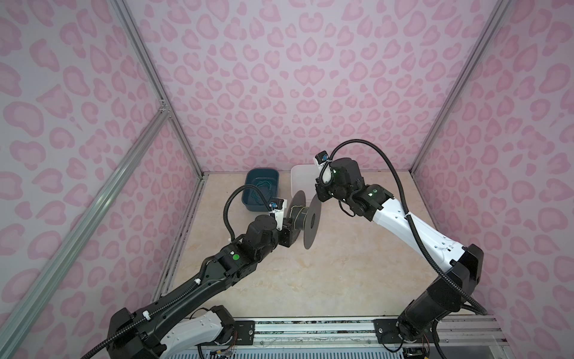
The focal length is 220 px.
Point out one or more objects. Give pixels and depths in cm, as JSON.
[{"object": "dark teal plastic bin", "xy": [256, 195], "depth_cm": 109.2}, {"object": "right aluminium frame strut", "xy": [437, 129], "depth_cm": 103.5}, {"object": "green cable", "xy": [254, 195], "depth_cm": 111.0}]
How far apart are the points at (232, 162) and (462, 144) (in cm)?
106.8
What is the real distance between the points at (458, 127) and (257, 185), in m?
0.938
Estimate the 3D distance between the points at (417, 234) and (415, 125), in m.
0.788
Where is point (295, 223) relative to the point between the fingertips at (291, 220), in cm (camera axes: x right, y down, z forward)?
1.3, 1.5, 2.2
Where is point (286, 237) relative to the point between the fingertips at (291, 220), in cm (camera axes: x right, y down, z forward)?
-1.1, 3.7, -10.0
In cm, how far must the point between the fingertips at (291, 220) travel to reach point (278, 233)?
11.7
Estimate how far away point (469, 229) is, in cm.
90.0
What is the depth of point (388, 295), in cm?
83.4
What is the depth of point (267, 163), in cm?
122.5
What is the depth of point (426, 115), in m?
1.016
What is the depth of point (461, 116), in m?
0.913
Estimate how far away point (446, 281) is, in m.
0.395
